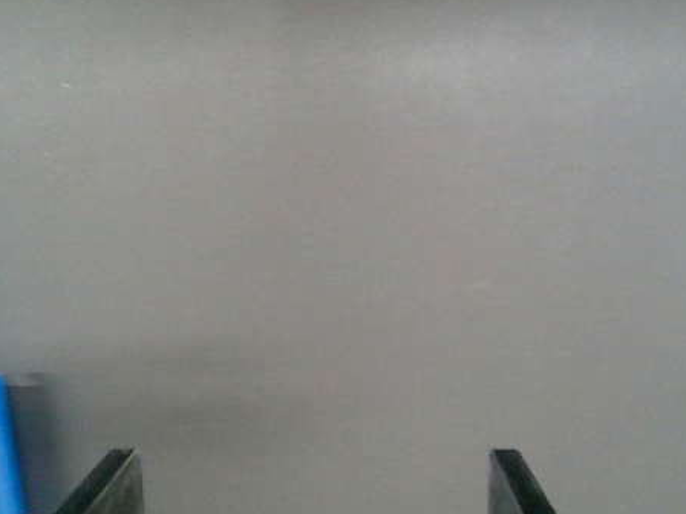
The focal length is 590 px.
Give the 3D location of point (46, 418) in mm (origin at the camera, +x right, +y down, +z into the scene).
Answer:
(-317, 173, 627)

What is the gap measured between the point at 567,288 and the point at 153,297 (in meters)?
0.423

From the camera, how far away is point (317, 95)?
576 mm

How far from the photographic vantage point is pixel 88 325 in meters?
0.611

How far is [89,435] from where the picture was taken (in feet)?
2.067

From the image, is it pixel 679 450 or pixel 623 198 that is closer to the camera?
pixel 623 198

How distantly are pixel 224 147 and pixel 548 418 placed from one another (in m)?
0.438

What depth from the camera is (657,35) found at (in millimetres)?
566

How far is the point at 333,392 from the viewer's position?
62.2 centimetres

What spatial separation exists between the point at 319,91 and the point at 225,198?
0.139 meters

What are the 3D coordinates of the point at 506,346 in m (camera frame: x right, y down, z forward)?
(0.169, 0.093, 0.614)

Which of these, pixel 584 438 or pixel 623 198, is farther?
pixel 584 438

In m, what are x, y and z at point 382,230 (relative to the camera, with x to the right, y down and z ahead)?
(0.039, -0.027, 0.595)

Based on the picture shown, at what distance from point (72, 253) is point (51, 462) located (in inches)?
9.19

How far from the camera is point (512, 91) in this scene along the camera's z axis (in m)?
0.575

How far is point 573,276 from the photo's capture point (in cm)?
60.2

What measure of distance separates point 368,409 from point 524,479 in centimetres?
50.6

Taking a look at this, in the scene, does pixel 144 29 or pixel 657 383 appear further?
pixel 657 383

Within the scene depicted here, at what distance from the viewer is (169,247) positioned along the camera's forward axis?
0.599 meters

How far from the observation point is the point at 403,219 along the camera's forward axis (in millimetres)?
594

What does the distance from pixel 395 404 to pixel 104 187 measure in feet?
1.218
